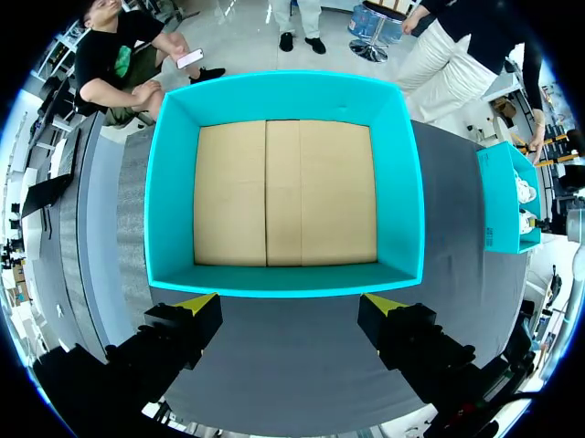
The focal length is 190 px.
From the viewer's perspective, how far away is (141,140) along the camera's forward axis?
13.83 inches

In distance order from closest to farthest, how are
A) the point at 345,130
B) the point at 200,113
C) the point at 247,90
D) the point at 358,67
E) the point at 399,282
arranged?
1. the point at 399,282
2. the point at 247,90
3. the point at 200,113
4. the point at 345,130
5. the point at 358,67

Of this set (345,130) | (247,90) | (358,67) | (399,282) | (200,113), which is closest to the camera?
(399,282)

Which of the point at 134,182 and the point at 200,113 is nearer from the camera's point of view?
the point at 200,113

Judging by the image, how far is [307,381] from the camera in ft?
1.14

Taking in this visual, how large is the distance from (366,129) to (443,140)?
0.794 ft

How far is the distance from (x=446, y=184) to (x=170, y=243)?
23.10 inches

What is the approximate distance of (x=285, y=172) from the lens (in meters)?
0.34

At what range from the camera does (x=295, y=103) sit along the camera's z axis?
0.29m

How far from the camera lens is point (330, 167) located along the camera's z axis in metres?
0.34

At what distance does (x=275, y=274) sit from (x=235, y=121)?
30.1 cm

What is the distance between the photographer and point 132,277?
348 millimetres

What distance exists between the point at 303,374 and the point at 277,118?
55.9 cm

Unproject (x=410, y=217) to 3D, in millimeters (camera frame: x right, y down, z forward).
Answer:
(167, -9, 232)

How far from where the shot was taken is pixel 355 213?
1.132 ft

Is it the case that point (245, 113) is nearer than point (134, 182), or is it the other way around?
point (245, 113)

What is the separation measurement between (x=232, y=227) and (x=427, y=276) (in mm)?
432

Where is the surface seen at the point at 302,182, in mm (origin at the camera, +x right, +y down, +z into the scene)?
(20, -76, 345)

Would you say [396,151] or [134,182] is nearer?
[396,151]

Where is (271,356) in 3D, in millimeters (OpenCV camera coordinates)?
(-43, 288, 348)

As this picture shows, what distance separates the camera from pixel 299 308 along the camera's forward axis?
348mm

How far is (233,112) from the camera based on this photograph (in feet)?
1.00

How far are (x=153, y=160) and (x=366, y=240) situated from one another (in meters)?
0.38
